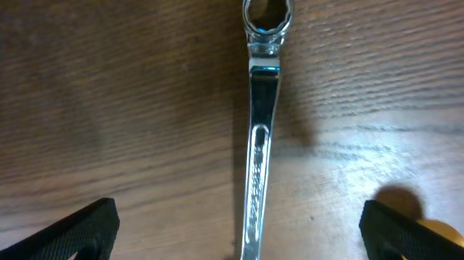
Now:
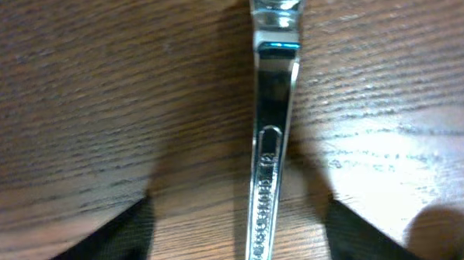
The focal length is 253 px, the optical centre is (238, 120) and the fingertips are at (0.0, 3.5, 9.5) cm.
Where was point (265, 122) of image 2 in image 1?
[257, 122]
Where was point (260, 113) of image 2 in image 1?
[253, 116]
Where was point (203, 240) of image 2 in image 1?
[210, 214]
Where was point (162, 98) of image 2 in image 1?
[180, 105]
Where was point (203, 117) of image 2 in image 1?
[211, 118]
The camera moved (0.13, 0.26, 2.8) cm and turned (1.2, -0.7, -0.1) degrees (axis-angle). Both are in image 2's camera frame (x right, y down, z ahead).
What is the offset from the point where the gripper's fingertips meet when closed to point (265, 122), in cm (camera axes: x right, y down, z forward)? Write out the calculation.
Same point in image 1: (257, 122)
Lens distortion: small
Without the rotation = (257, 122) rotated by (-1.2, 0.7, 0.1) degrees = (260, 127)
Disparity in x = 260 − 265 = -5 px, too small to triangulate
Depth by eye ≈ 8.1 cm
Right of the camera = (x − centre x) × depth ÷ focal length = (265 − 238) × 8.1 ÷ 253 = 0.9 cm
Down from the camera = (y − centre y) × depth ÷ focal length = (122 − 120) × 8.1 ÷ 253 = 0.1 cm
From the fingertips = (right, down, depth) − fingertips = (0.9, 0.1, 8.1) − (0.0, 3.5, 9.5) = (0.9, -3.4, -1.4) cm
If I closed now, would that point be between the fingertips? no
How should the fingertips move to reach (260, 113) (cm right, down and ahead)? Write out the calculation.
Same point in image 1: (253, 116)
Lens distortion: small
Without the rotation = (253, 116) rotated by (-1.2, 0.7, 0.1) degrees = (256, 121)
Disparity in y = 121 − 113 = 8 px, too small to triangulate
Depth by eye ≈ 8.0 cm
Right of the camera = (x − centre x) × depth ÷ focal length = (260 − 238) × 8.0 ÷ 253 = 0.7 cm
Down from the camera = (y − centre y) × depth ÷ focal length = (113 − 120) × 8.0 ÷ 253 = -0.2 cm
From the fingertips = (right, down, depth) − fingertips = (0.7, -0.2, 8.0) − (0.0, 3.5, 9.5) = (0.7, -3.7, -1.5) cm
If I closed now, would that point be between the fingertips? no
